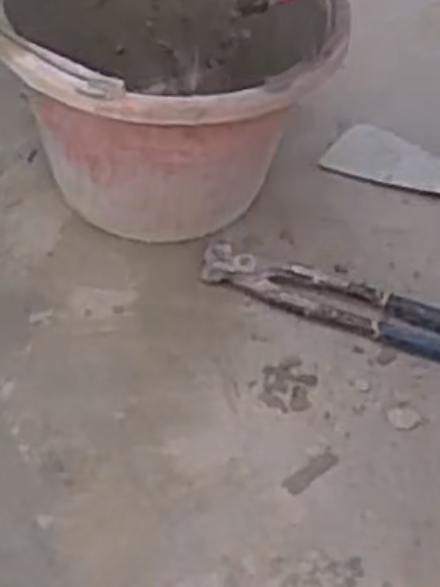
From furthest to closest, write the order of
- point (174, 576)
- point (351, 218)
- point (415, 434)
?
point (351, 218), point (415, 434), point (174, 576)

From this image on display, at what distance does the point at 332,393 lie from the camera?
2.096 ft

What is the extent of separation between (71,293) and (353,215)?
0.736ft

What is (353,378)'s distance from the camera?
649 mm

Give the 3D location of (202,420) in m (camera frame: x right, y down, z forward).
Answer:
(-0.011, 0.076, 0.617)

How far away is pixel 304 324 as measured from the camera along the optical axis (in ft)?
2.195

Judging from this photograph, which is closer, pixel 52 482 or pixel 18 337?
pixel 52 482

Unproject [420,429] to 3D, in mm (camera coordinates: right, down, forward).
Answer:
(120, 81, 623)

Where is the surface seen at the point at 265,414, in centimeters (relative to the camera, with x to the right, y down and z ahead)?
(2.7, 7.3, 62.5)

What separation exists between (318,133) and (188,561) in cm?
38.4

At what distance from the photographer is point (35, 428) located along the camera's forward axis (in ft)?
1.965

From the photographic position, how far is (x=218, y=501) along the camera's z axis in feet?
1.902

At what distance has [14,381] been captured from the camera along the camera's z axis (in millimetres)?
616

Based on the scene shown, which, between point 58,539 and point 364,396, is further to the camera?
point 364,396

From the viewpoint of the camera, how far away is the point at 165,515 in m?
0.571

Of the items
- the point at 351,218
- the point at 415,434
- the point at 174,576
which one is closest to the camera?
the point at 174,576

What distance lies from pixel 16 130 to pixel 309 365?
12.13 inches

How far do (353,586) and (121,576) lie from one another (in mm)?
123

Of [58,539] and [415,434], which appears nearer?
[58,539]

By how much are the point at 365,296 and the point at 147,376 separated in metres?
0.158

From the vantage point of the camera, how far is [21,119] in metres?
0.784

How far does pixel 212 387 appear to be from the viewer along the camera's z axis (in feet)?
2.077

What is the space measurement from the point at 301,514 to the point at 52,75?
28.6 centimetres
